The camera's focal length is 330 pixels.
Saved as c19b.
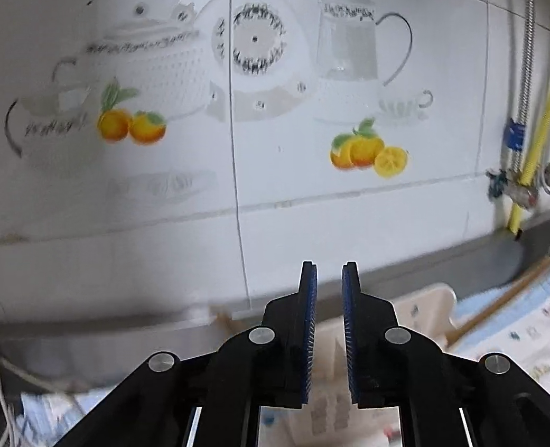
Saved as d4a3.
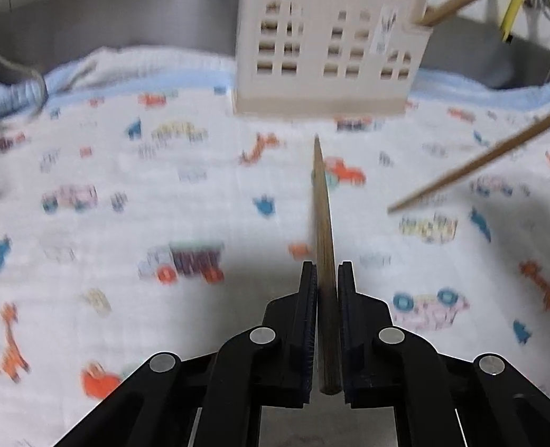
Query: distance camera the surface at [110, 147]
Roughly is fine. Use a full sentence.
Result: The surface at [110, 147] lies at roughly 10 in from the camera.
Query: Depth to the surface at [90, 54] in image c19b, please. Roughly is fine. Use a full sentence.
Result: From where the picture was taken, the surface at [90, 54] in image c19b is about 9 in away.
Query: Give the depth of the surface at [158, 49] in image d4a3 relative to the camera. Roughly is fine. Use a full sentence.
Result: The estimated depth of the surface at [158, 49] in image d4a3 from the camera is 13 in.
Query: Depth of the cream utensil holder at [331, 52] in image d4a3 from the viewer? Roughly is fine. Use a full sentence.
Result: The cream utensil holder at [331, 52] in image d4a3 sits 10 in from the camera.
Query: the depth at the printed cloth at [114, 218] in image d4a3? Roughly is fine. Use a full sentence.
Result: The camera sees the printed cloth at [114, 218] in image d4a3 at a depth of 8 in.
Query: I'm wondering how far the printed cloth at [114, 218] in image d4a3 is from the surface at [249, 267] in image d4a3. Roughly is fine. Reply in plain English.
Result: Straight-line distance, the surface at [249, 267] in image d4a3 to the printed cloth at [114, 218] in image d4a3: 4 in.
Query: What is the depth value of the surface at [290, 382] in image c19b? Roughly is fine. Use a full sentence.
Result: The range from the camera to the surface at [290, 382] in image c19b is 3 in.
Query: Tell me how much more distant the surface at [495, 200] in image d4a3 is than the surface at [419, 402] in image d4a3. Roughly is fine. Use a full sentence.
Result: How much farther the surface at [495, 200] in image d4a3 is than the surface at [419, 402] in image d4a3 from the camera: 8 in.
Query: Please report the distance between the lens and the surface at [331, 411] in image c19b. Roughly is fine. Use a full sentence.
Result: As far as I can tell, the surface at [331, 411] in image c19b is 10 in from the camera.
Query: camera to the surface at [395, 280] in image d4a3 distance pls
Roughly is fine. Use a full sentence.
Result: From the lens, the surface at [395, 280] in image d4a3 is about 8 in away.
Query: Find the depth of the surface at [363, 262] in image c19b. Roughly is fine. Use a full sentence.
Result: Looking through the camera, the surface at [363, 262] in image c19b is about 16 in away.
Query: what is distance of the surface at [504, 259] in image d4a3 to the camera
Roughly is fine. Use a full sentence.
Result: From the lens, the surface at [504, 259] in image d4a3 is about 8 in away.
